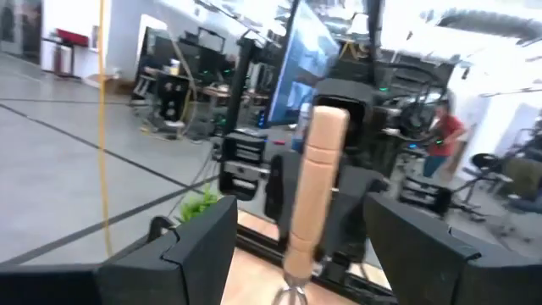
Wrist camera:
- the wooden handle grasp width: 1.7 centimeters
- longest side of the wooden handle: 9.0 centimeters
